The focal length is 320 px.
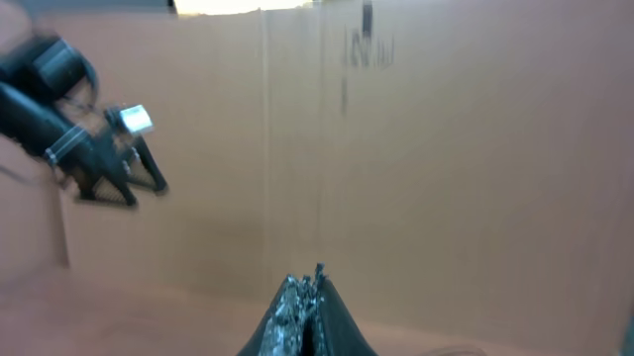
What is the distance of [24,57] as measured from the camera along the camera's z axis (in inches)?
14.38

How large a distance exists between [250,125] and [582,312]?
0.860 meters

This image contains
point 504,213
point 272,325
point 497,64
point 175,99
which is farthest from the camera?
point 175,99

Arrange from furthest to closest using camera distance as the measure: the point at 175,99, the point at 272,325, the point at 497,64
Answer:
the point at 175,99 → the point at 497,64 → the point at 272,325

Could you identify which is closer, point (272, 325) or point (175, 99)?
point (272, 325)

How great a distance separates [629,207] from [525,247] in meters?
0.198

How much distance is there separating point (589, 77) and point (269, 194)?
710 mm

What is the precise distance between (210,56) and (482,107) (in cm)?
63.3

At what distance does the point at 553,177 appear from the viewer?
25.60 inches

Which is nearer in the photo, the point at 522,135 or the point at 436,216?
the point at 522,135

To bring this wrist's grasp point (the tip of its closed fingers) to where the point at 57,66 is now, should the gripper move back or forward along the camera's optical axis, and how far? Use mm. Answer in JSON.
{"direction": "forward", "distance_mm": 290}

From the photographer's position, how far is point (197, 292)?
905 millimetres

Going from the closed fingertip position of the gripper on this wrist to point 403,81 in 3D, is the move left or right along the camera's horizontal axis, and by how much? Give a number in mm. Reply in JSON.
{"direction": "right", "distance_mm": 192}

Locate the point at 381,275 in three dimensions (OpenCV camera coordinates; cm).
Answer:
(16.7, 24.4, 79.0)

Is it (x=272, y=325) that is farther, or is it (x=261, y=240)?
(x=261, y=240)

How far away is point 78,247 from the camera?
3.421 feet

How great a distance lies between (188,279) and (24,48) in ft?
2.403

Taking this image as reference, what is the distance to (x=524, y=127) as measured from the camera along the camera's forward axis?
645 mm

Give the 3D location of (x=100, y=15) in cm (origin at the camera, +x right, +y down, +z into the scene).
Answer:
(-56.2, -42.5, 83.8)

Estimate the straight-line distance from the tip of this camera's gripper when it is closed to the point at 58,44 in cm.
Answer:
47.9

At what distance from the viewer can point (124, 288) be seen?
92.2 cm

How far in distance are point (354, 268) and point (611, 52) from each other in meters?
0.675

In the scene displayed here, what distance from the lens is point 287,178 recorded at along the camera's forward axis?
0.801 metres

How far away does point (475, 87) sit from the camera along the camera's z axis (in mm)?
654

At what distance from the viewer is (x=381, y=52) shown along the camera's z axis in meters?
0.685

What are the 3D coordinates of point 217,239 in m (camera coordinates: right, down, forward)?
(-0.268, 0.176, 0.892)

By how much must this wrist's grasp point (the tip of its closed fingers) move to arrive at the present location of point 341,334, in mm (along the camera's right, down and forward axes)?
(5, -5, -34)
